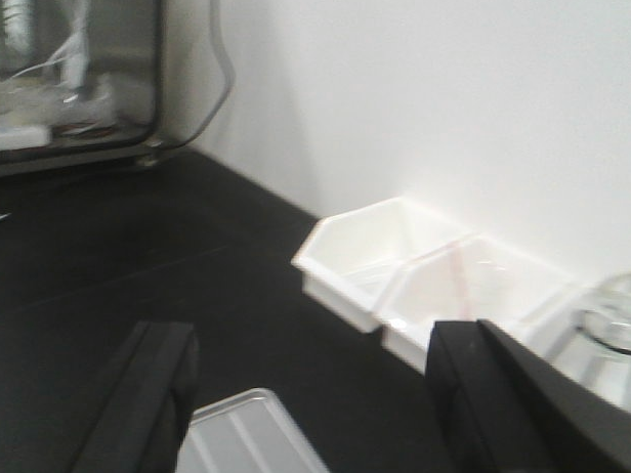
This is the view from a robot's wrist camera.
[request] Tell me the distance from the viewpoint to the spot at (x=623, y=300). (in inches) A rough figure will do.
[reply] 22 in.
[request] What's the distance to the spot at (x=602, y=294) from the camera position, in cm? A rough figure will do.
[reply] I'd estimate 58 cm.
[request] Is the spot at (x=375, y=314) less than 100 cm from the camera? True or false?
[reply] true
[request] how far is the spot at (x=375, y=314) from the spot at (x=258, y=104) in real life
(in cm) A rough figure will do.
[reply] Looks like 62 cm.
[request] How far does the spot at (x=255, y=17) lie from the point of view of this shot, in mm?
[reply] Estimated at 1050 mm.
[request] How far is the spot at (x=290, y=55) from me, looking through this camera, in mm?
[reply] 1000 mm or so.
